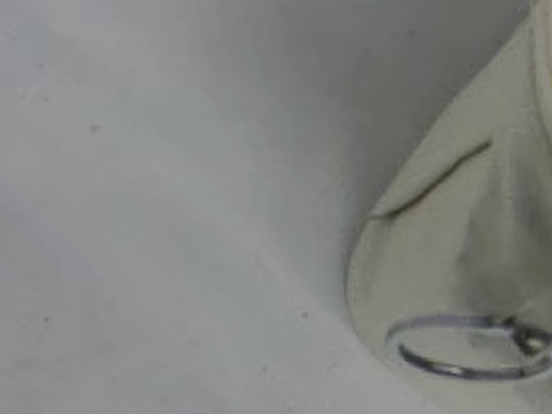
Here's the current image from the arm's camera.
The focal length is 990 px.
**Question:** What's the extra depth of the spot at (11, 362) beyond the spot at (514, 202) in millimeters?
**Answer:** 98 millimetres

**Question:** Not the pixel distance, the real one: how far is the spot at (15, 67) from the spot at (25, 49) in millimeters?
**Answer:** 6 millimetres

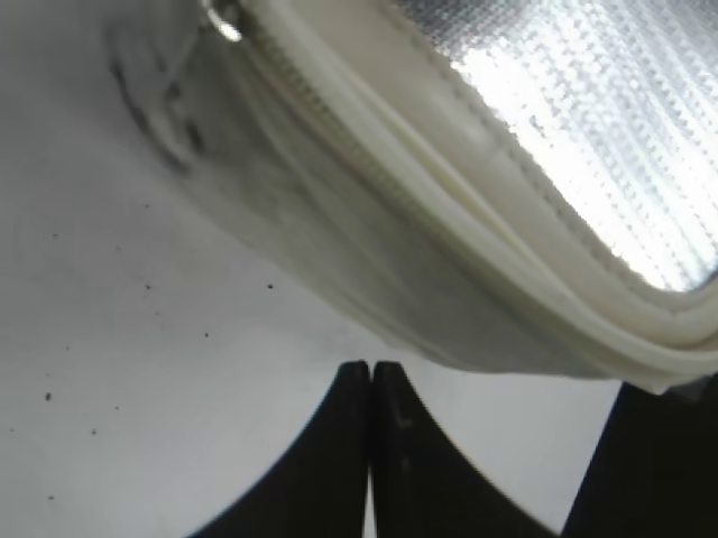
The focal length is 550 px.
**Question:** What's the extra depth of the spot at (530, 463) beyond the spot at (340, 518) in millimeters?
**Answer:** 187 millimetres

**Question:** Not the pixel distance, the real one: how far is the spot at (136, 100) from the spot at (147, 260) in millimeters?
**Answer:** 60 millimetres

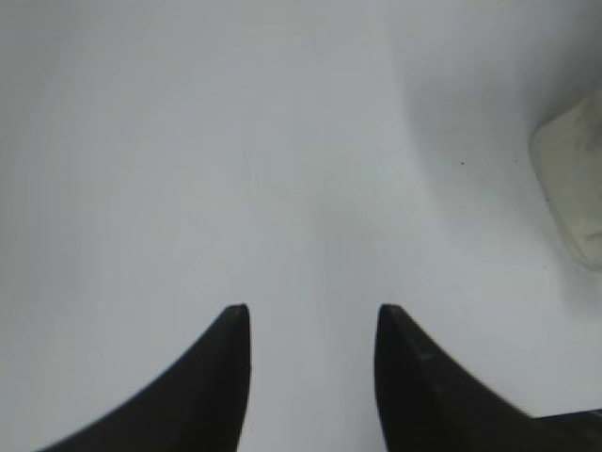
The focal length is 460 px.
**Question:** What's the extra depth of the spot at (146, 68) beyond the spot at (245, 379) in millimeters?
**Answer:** 329 millimetres

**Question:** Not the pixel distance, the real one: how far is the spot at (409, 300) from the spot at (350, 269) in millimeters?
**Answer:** 54 millimetres

